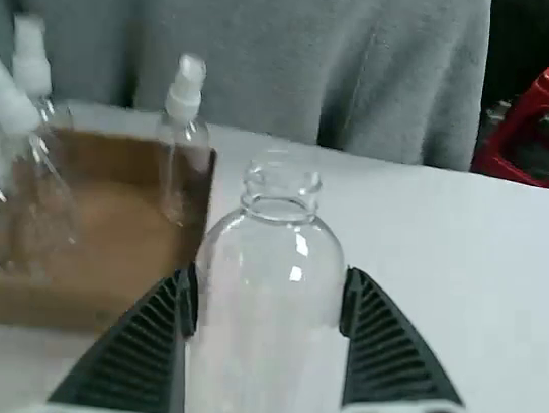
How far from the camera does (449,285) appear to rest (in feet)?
1.305

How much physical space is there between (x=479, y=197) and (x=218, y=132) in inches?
11.22

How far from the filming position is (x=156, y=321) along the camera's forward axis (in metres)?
0.104

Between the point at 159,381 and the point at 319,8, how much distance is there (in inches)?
14.56

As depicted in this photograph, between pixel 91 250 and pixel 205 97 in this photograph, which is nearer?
pixel 91 250

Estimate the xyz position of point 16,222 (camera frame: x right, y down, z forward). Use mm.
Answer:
(-194, 12, 346)

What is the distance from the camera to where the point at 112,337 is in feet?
0.314

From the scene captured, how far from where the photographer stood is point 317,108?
0.475 metres

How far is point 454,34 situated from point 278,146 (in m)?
0.193

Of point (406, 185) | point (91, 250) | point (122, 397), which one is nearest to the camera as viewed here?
point (122, 397)

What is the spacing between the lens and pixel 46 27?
1.516ft

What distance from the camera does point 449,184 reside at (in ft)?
1.605

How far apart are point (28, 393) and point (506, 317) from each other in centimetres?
36.5

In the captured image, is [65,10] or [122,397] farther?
[65,10]

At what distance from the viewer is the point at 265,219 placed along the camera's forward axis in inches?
4.98

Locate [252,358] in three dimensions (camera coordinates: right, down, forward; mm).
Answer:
(-7, 45, 135)

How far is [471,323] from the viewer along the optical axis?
375 mm

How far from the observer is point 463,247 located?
0.432 metres

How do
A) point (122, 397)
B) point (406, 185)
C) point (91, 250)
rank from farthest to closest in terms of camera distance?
point (406, 185), point (91, 250), point (122, 397)

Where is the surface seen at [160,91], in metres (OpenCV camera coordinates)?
(-0.120, -0.120, 0.483)

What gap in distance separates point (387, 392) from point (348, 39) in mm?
387

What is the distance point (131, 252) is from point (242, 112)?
8.00 inches
